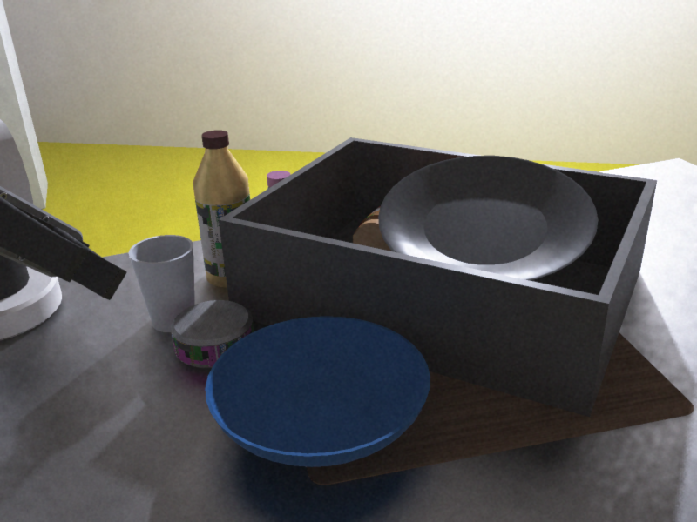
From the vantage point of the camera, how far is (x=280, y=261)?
0.732 m

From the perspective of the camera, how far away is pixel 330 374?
0.690m

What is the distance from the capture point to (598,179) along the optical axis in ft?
2.722

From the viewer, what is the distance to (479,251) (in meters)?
0.728

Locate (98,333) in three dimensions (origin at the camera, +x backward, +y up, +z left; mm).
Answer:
(-781, -81, 278)

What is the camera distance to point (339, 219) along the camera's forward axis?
97.7 cm

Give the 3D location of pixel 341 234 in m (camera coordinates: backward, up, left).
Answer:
(-0.975, 0.037, 0.010)

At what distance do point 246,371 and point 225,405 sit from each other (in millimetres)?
53

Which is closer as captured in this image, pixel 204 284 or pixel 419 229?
pixel 419 229

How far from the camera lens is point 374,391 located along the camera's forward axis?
664 mm

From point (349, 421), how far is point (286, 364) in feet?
0.314

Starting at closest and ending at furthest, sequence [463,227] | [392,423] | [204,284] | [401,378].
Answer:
[392,423] → [401,378] → [463,227] → [204,284]

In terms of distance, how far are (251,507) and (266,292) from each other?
263 millimetres

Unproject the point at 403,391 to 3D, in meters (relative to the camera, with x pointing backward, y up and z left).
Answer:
(-0.643, -0.119, -0.051)

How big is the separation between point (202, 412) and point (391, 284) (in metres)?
0.215

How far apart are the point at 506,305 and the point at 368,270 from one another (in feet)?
0.452

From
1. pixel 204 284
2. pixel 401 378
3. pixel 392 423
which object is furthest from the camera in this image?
pixel 204 284

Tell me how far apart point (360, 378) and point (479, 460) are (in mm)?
144

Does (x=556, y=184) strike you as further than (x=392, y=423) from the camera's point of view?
Yes

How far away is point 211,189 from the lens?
2.635ft

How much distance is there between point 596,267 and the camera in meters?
0.870

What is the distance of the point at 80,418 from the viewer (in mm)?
655

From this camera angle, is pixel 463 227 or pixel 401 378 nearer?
pixel 401 378
